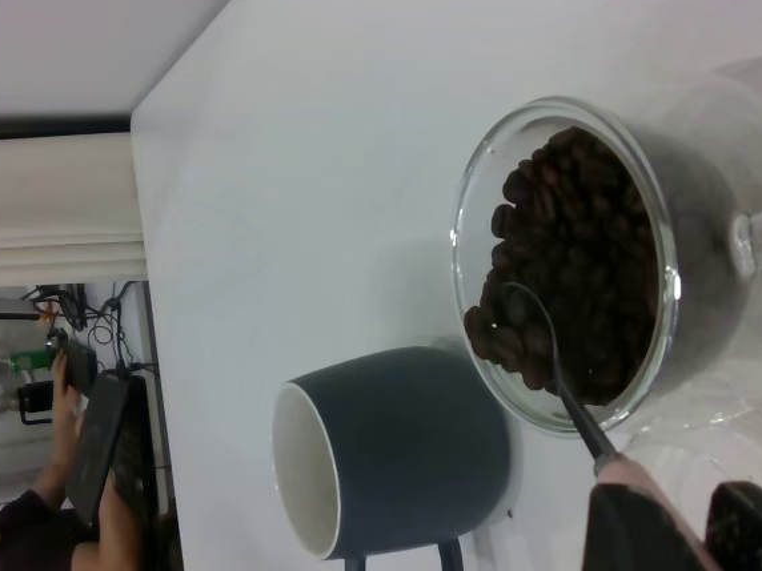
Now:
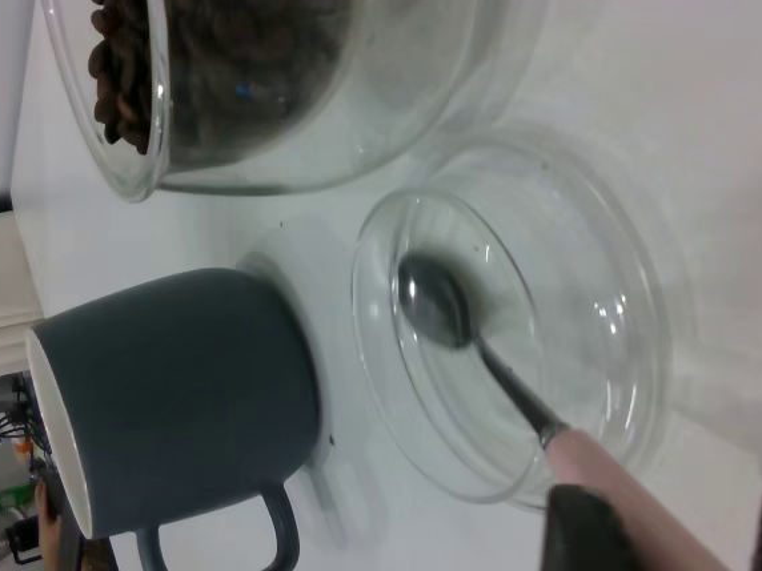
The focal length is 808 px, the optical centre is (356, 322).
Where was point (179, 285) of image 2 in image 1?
[414, 367]
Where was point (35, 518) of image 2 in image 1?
[48, 385]
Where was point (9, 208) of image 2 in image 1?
[126, 129]
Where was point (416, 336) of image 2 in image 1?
hidden
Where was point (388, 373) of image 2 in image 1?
hidden
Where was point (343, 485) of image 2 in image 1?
[510, 549]
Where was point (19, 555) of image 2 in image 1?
[26, 415]
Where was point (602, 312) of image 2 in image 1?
out of view
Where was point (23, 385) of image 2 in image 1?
hidden
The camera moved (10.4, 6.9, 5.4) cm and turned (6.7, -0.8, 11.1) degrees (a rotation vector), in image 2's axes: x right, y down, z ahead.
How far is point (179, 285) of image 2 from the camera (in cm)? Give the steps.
Match in image 1: (414, 367)
Lens distortion: small
With the camera's turn undone = (414, 367) rotated by (-6.7, 0.8, -11.1) degrees = (443, 449)
Parallax in x = 443 - 179 = 264 px
Pixels from centre = 443 - 356 = 87 px
Depth = (focal length × move right - pixels from centre × move ahead) / parallax = (808 × 10.4 - 87 × 5.4) / 264 = (8403.2 - 469.8) / 264 = 7933.4 / 264 = 30.1 cm
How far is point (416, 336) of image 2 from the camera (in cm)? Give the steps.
Match in image 1: hidden, so can't triangulate
Estimated depth ≈ 23.4 cm
